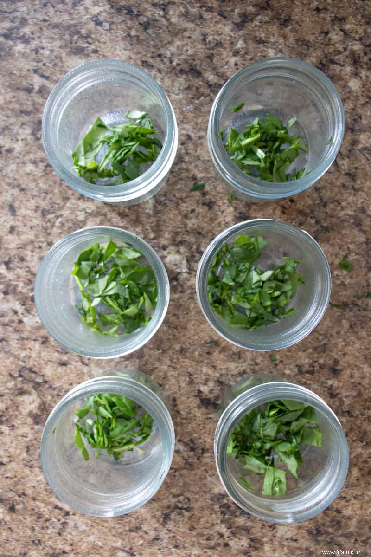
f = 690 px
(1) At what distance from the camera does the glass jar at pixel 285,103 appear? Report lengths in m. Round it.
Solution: ~0.42 meters
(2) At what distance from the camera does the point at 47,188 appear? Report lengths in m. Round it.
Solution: ~0.43 meters
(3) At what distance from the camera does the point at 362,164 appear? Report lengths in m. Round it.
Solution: ~0.43 meters
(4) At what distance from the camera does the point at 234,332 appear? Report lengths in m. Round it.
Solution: ~0.40 meters
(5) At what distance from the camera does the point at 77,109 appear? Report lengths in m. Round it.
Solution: ~0.41 meters
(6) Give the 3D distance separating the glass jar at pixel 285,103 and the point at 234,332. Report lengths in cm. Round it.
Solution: ~14 centimeters
